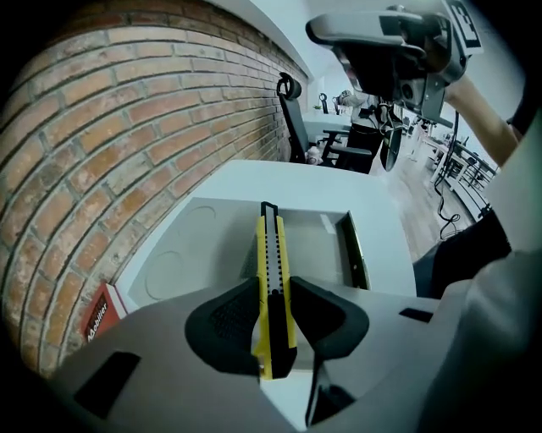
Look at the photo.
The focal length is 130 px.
Please tell me whether the lid at column 183, row 259 or the box at column 334, row 253 is farther from the camera.
Answer:
box
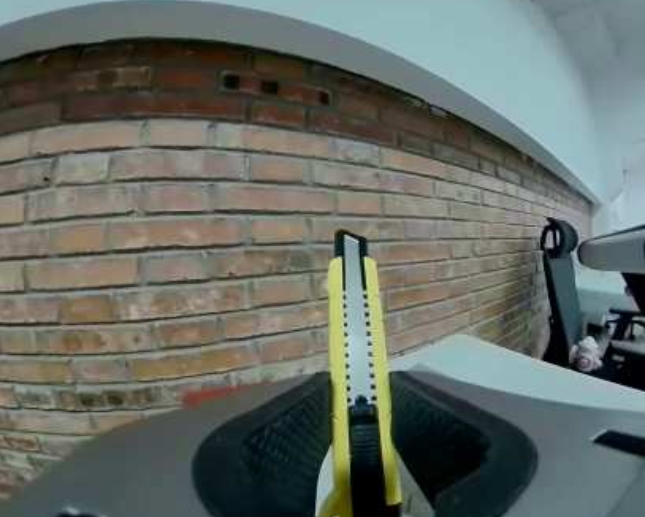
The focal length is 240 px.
Please tell me whether the surface at column 496, row 126 or the knife at column 357, row 392 is farther from the camera.
Answer:
surface at column 496, row 126
